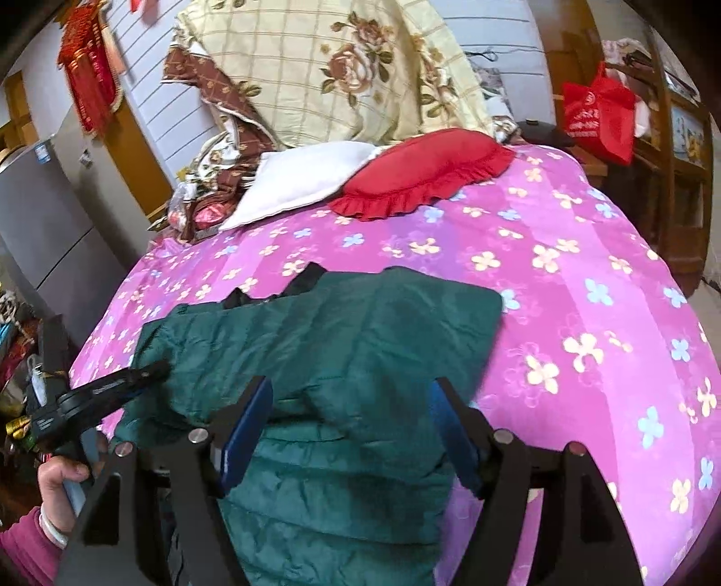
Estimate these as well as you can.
I'm trying to tell which is farther from the camera, the point at x=281, y=405 or the point at x=246, y=252.
The point at x=246, y=252
Estimate the camera's range to the point at x=518, y=318.
Approximately 0.248 m
Depth of the point at x=155, y=417 from the viewer?
Approximately 0.268 m
